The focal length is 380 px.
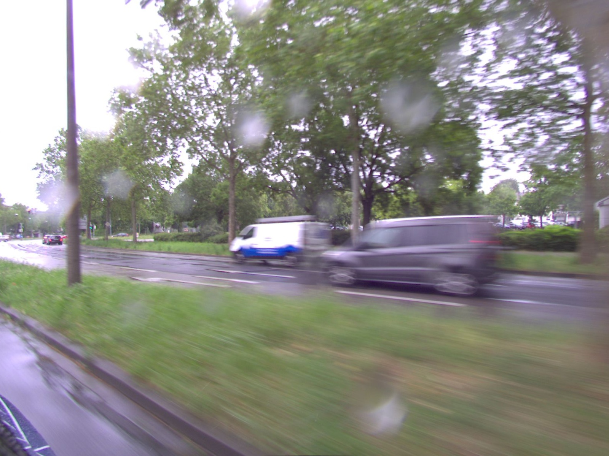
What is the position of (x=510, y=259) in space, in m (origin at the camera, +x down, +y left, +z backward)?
(0.61, -4.16, -7.58)

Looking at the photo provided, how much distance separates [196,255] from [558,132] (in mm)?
22559

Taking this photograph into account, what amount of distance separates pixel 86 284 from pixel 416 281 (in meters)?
7.67

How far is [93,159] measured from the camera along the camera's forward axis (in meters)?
42.2

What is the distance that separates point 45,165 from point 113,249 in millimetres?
29232

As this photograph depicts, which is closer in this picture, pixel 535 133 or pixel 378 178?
pixel 535 133

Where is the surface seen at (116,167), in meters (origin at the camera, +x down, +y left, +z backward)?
(-5.91, 18.92, -38.61)

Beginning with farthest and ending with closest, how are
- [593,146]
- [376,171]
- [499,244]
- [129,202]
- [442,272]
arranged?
[129,202]
[376,171]
[593,146]
[442,272]
[499,244]

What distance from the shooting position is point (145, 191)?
152 ft

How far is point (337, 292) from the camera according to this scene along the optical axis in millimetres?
15637

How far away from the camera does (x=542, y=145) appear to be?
61.2ft

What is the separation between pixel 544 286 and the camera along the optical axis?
7.22m

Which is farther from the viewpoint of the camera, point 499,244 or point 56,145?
point 56,145

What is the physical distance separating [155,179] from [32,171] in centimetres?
2810

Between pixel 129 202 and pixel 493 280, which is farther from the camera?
pixel 129 202

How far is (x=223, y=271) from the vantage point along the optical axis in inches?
614

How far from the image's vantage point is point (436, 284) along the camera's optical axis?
8617mm

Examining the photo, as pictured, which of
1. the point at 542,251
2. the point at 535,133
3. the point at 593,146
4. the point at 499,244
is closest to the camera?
the point at 542,251

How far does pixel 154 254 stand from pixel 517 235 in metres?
29.6

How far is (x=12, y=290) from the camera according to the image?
880 cm

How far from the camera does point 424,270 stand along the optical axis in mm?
8742

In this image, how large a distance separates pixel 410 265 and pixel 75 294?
7.78 metres

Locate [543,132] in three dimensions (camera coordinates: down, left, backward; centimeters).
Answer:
(-440, -1137, -1780)
